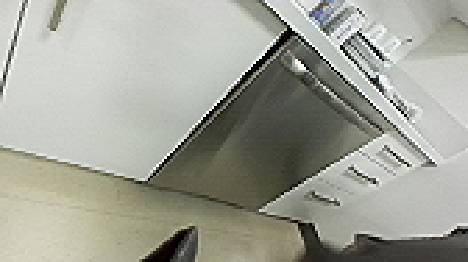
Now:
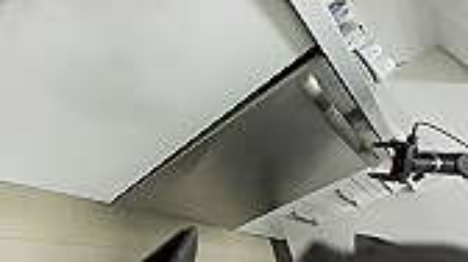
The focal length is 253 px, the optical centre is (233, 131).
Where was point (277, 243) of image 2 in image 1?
[304, 228]
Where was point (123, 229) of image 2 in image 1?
[159, 207]
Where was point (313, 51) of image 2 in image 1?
[288, 33]
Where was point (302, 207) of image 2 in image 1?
[320, 186]
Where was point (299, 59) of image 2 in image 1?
[278, 42]
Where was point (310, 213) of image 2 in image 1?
[332, 193]
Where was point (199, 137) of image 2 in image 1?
[209, 118]
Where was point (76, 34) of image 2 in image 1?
[108, 43]
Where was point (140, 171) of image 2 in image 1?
[166, 152]
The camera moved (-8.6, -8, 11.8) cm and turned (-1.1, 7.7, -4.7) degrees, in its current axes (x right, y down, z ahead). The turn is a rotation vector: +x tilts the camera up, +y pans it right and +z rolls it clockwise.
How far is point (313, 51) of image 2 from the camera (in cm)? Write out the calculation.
Match in image 1: (288, 33)
Lens distortion: small
Without the rotation = (288, 33) rotated by (1.1, -7.7, 4.7) degrees = (261, 33)
Shift in x = 261 - 313 = -52 px
Pixels from centre = 261 - 233 = 28 px
Depth = (focal length * move right - pixels from centre * move ahead) / shift = (253 * (-8.6) - 28 * 11.8) / (-52) = (-2175.8 - 330.4) / (-52) = -2506.2 / (-52) = 48.2 cm
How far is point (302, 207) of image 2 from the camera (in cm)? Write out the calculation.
Match in image 1: (320, 186)
Lens distortion: small
Without the rotation = (320, 186) rotated by (1.1, -7.7, 4.7) degrees = (279, 184)
Shift in x = 279 - 302 = -23 px
Pixels from centre = 279 - 233 = 46 px
Depth = (focal length * move right - pixels from centre * move ahead) / shift = (253 * (-8.6) - 46 * 11.8) / (-23) = (-2175.8 - 542.8) / (-23) = -2718.6 / (-23) = 118.2 cm
